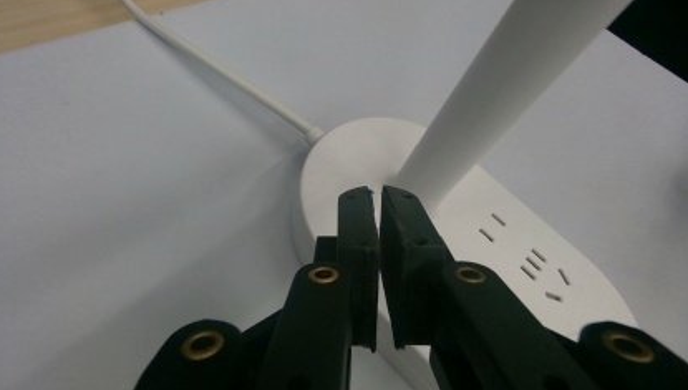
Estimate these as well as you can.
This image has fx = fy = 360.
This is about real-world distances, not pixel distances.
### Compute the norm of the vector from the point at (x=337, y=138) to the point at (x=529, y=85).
Roughly 9.3 cm

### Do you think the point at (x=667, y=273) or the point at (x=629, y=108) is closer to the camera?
The point at (x=667, y=273)

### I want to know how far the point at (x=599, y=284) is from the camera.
Roughly 17.0 cm

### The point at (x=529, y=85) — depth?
Roughly 9.8 cm

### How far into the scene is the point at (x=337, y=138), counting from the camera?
Roughly 17.4 cm

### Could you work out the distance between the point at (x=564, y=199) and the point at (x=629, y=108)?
Roughly 15.9 cm

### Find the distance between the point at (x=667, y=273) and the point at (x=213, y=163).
Roughly 28.5 cm

